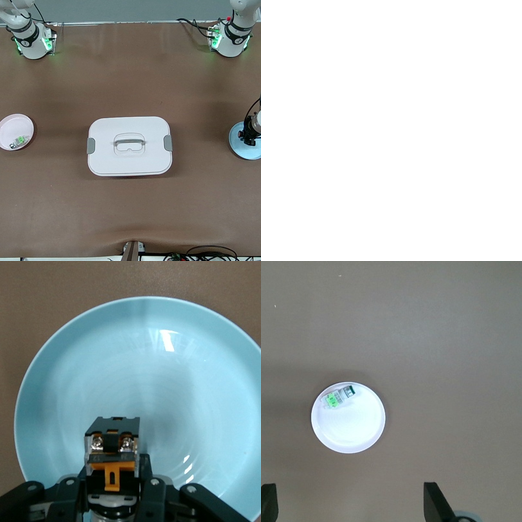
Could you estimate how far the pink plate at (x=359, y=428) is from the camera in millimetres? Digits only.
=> 634
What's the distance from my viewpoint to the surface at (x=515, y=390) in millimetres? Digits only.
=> 669
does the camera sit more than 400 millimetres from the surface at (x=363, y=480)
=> yes
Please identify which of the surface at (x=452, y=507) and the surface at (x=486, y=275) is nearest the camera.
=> surface at (x=486, y=275)
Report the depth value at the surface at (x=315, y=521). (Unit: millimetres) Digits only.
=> 671
